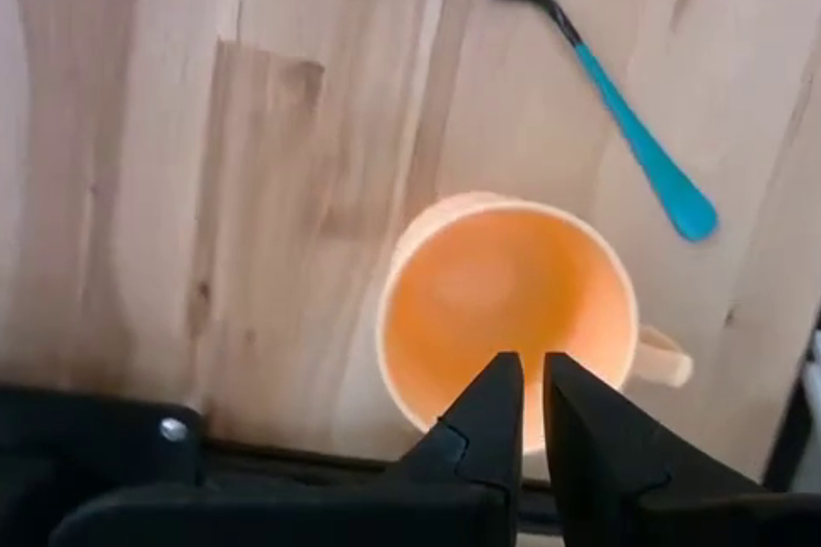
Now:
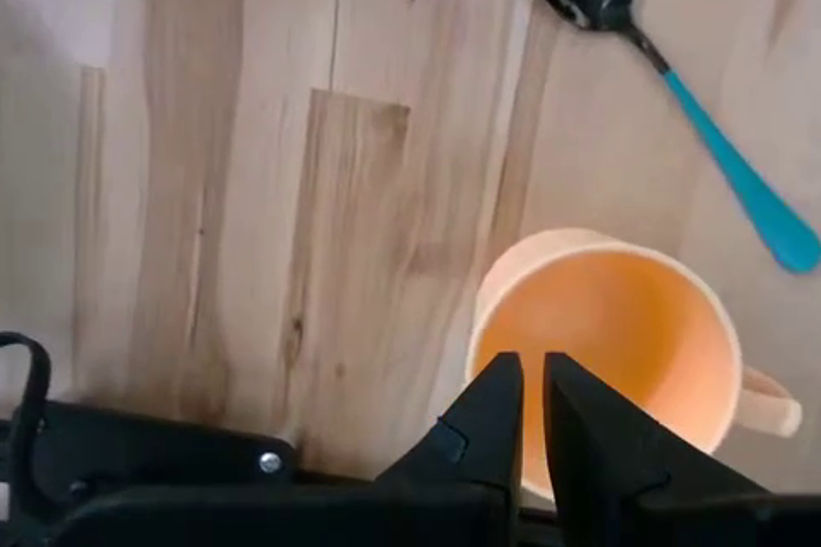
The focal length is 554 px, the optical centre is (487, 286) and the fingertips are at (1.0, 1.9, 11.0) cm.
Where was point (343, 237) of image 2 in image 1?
[252, 198]
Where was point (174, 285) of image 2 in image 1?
[62, 248]
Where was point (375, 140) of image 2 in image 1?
[286, 98]
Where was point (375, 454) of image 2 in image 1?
[287, 419]
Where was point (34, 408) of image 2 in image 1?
out of view
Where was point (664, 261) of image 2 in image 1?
[569, 220]
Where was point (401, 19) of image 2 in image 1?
out of view
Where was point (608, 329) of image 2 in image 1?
[517, 289]
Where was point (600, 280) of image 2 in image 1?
[510, 239]
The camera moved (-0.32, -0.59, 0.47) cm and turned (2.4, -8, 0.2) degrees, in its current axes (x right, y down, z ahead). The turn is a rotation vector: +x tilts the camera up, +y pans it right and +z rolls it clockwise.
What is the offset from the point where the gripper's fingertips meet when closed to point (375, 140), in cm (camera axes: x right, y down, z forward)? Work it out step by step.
In image 1: (286, 98)
Lens distortion: small
Without the rotation = (286, 98) rotated by (-2.4, 8, -0.2) degrees = (371, 131)
Shift in y = 131 - 140 = -9 px, too small to triangulate
Estimated depth ~ 24.6 cm
Right of the camera = (x - centre x) * depth / focal length = (375 - 487) * 24.6 / 554 = -5.0 cm
Down from the camera = (y - centre y) * depth / focal length = (140 - 286) * 24.6 / 554 = -6.5 cm
From the fingertips = (right, down, depth) - fingertips = (-5.0, -6.5, 24.6) - (1.0, 1.9, 11.0) = (-6.0, -8.4, 13.6) cm
Is that point where the fingertips would close? no
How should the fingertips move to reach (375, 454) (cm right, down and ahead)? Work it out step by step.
In image 1: (287, 419)
Lens distortion: small
Without the rotation = (287, 419) rotated by (-2.4, 8, -0.2) degrees = (370, 439)
Shift in y = 439 - 454 = -15 px
Pixels from centre = 439 - 286 = 153 px
Depth = (focal length * move down - pixels from centre * move ahead) / shift = (554 * (-0.59) - 153 * 0.47) / (-15) = (-326.86 - 71.91) / (-15) = -398.77 / (-15) = 26.6 cm
Right of the camera = (x - centre x) * depth / focal length = (375 - 487) * 26.6 / 554 = -5.4 cm
Down from the camera = (y - centre y) * depth / focal length = (454 - 286) * 26.6 / 554 = 8.1 cm
From the fingertips = (right, down, depth) - fingertips = (-5.4, 8.1, 26.6) - (1.0, 1.9, 11.0) = (-6.4, 6.2, 15.6) cm
Is that point where the fingertips would close? no
